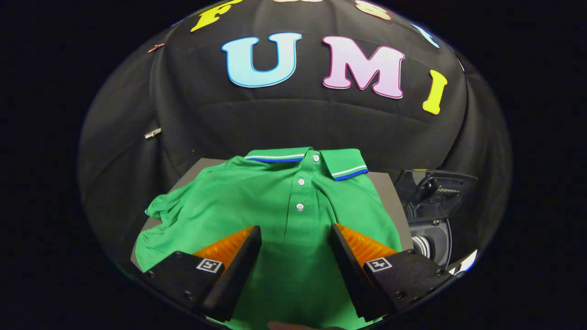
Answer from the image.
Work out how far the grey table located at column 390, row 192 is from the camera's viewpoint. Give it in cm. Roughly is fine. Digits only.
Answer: 20
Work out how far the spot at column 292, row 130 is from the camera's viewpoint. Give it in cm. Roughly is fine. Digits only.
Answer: 64
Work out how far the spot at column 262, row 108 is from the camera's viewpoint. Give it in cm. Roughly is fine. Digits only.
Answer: 58
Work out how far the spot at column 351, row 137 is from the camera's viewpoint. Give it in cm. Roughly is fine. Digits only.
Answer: 64
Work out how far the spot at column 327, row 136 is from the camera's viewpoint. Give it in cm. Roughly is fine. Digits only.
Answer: 65
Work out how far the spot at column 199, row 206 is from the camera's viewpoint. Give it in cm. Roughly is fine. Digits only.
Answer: 16
